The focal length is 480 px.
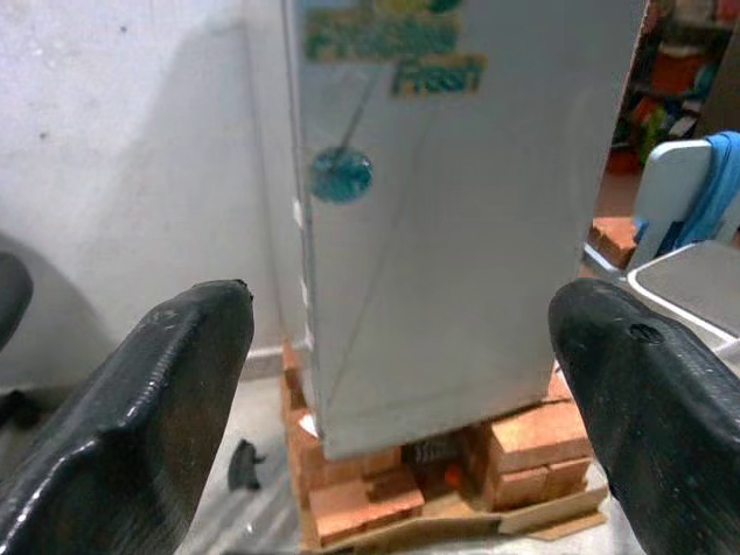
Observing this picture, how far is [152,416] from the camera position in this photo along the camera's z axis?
2.40 inches

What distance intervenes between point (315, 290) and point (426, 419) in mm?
338

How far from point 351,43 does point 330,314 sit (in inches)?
12.76

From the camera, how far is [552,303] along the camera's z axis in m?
0.104

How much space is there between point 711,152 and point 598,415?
1.134 metres

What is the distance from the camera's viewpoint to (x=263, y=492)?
96.3 cm

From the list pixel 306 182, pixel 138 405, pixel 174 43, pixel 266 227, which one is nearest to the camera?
pixel 138 405

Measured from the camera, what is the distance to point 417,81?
1.663 feet

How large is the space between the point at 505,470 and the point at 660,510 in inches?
34.15

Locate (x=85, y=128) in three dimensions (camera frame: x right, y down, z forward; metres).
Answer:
(-0.526, -0.275, 0.877)

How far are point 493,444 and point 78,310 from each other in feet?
2.960

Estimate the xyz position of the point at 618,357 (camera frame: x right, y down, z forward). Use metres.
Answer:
(0.041, 0.013, 0.078)

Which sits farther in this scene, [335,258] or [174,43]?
[174,43]

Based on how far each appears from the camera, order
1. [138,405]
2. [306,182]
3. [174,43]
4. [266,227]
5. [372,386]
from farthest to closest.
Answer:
[266,227]
[174,43]
[372,386]
[306,182]
[138,405]

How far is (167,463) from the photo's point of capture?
6.6cm

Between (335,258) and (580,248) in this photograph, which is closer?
(335,258)

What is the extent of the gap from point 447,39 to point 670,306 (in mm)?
660

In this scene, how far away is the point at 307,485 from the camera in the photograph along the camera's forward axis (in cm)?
88.5

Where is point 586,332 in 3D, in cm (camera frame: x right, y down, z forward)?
(4.0, 1.0, 8.7)

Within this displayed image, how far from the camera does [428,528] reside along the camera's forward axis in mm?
872

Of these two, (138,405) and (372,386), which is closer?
(138,405)

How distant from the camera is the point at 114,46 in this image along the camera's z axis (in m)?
0.830

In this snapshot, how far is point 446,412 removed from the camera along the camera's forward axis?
811mm
